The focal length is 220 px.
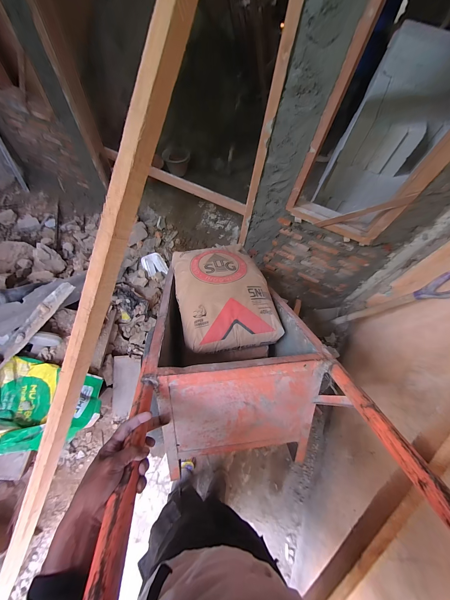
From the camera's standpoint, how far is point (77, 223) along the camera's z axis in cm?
174.4

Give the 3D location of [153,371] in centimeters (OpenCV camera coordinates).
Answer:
(-17.8, 17.8, 55.5)

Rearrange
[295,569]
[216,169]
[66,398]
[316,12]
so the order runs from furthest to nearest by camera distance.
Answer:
1. [216,169]
2. [295,569]
3. [316,12]
4. [66,398]

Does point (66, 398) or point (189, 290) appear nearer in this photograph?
point (66, 398)

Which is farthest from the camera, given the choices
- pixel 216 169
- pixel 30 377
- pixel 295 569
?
pixel 216 169

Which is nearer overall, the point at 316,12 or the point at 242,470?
the point at 316,12

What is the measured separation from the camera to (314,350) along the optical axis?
0.660 metres

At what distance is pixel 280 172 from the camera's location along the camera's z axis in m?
1.085

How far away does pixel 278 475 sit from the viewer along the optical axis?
1.179m

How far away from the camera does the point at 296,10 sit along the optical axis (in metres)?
0.673

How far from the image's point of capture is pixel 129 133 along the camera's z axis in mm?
395

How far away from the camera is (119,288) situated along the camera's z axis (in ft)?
4.337

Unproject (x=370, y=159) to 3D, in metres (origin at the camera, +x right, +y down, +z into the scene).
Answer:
(0.737, -0.710, 1.123)

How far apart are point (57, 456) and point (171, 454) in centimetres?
33.8

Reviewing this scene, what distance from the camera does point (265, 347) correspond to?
92.7 centimetres

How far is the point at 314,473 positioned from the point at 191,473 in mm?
640

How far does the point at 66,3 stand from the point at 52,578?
2611 mm

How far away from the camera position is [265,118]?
92.5cm

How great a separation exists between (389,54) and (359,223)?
978 mm

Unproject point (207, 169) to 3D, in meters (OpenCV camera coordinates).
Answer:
(-0.167, -1.245, 2.114)

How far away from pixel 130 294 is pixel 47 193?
1413 mm

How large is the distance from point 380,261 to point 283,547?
1513mm

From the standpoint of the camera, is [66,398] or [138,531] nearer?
[66,398]
